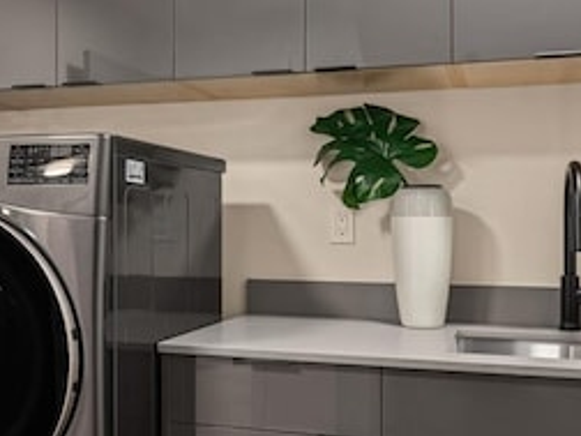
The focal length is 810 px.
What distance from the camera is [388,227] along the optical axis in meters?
2.41

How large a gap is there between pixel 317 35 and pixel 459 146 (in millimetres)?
554

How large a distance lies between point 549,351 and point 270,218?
893mm

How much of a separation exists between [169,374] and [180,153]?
1.82 ft

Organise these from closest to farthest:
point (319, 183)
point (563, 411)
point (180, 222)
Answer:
point (563, 411) → point (180, 222) → point (319, 183)

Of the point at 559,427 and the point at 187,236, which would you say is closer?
the point at 559,427

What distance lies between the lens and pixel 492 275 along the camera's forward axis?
2323 millimetres

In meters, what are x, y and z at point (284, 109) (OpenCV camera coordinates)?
(-0.02, -0.33, 2.51)

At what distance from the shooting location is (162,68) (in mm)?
2220

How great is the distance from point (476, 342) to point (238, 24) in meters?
1.06

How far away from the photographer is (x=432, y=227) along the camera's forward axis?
219 centimetres

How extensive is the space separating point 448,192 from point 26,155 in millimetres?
1174

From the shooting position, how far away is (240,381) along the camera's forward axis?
5.95ft

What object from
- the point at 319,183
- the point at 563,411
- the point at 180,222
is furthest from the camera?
the point at 319,183

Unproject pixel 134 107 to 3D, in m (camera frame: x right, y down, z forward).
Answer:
(-0.51, -0.36, 2.63)

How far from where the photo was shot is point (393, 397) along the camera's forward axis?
1.71 metres

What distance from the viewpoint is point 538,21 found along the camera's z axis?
197 cm

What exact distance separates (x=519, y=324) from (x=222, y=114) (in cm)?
109

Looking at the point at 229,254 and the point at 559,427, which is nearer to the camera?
the point at 559,427

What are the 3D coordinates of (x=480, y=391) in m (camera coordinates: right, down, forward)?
(0.39, 0.36, 1.66)

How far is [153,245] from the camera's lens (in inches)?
73.4

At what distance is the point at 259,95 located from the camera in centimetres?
250
